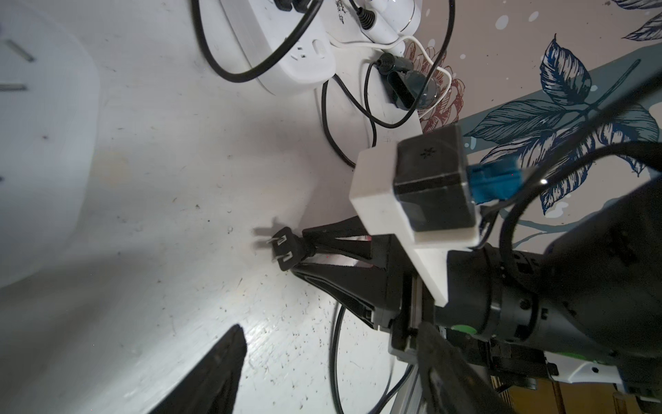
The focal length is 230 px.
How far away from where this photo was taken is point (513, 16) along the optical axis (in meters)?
0.48

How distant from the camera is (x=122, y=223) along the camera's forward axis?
0.12 m

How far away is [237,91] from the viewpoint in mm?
181

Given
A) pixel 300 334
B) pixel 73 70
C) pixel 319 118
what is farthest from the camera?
pixel 319 118

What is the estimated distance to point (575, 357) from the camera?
0.14 m

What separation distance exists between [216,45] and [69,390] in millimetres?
199

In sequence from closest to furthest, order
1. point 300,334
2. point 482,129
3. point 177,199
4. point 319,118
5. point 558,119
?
point 177,199, point 300,334, point 319,118, point 558,119, point 482,129

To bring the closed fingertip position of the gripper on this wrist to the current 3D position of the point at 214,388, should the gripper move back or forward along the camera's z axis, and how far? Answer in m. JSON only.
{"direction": "back", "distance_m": 0.024}

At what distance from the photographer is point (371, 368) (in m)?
0.25

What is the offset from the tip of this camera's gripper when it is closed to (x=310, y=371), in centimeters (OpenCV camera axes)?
(-1.5, 7.9, 9.5)

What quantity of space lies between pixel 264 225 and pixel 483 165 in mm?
145

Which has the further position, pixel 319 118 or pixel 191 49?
pixel 319 118

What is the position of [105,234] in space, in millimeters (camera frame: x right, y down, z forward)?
(-107, 14, 110)

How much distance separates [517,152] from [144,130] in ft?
2.19

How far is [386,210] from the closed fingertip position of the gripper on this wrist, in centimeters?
5.3

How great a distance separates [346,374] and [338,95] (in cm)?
29.4

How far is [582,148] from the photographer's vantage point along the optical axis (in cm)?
46.2

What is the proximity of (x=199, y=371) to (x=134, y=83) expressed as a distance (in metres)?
0.14

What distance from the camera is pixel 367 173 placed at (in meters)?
0.10

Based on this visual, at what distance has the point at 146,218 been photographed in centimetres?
12.3

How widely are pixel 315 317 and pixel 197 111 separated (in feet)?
0.58

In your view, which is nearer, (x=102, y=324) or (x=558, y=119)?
(x=102, y=324)

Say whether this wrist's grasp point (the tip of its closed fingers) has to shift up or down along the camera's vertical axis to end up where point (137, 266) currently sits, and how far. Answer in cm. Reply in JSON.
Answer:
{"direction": "up", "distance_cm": 2.0}

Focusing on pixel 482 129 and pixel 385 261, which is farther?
pixel 482 129

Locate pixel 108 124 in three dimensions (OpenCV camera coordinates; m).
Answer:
(-0.112, -0.037, 0.118)

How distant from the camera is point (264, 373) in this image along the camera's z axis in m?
0.16

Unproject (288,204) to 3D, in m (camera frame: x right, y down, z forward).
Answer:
(-0.036, 0.001, 0.202)
